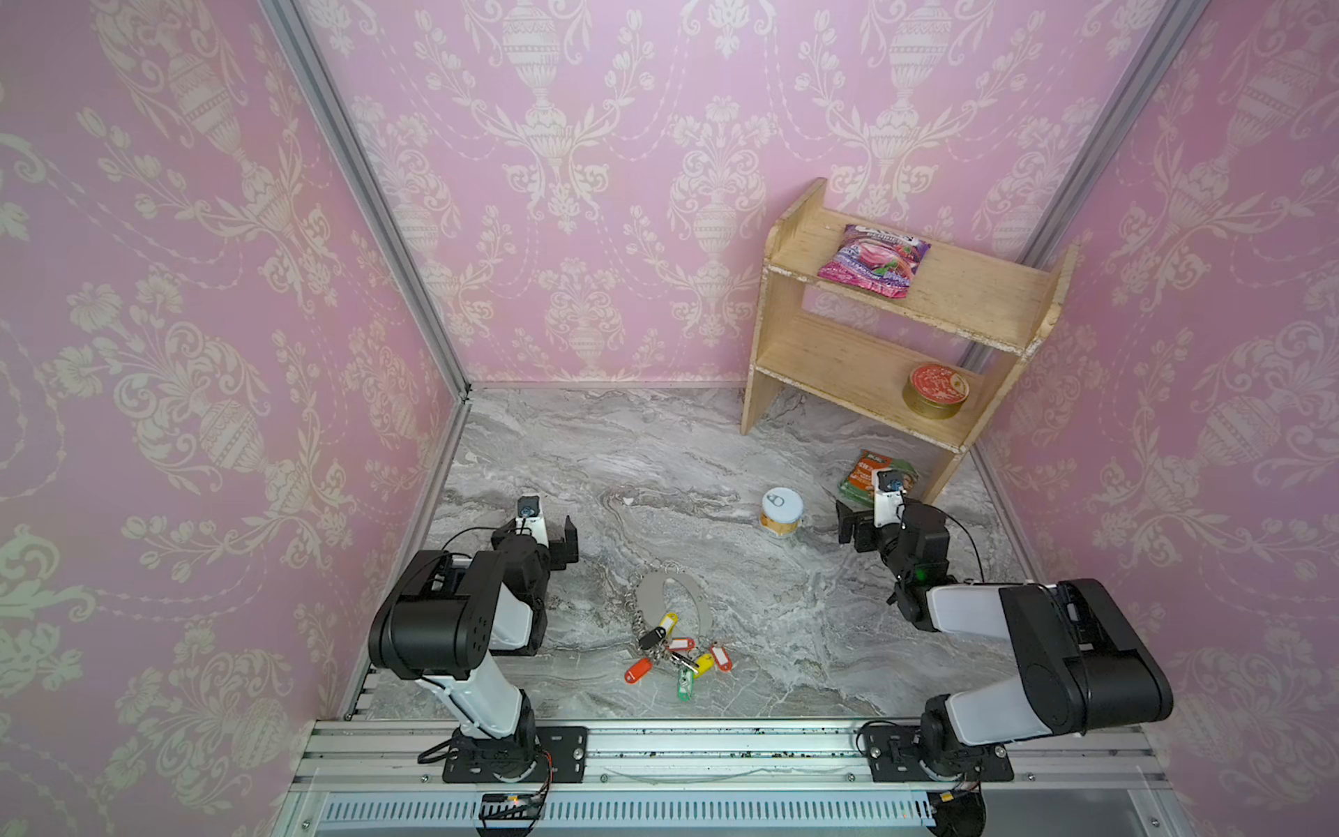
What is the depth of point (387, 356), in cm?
98.5
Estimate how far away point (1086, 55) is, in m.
0.758
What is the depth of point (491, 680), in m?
0.593
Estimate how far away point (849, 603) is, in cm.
89.7
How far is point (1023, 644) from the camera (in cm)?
48.5
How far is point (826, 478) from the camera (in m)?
1.061
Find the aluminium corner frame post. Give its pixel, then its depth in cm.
(358, 164), 85.7 cm
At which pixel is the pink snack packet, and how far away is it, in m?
(883, 263), 0.758 m
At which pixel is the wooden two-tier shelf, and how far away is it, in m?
(936, 397), 0.866 m
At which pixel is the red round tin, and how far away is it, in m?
(932, 391), 0.876 m
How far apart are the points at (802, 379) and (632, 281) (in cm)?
39.8
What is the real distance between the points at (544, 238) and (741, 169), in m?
0.388
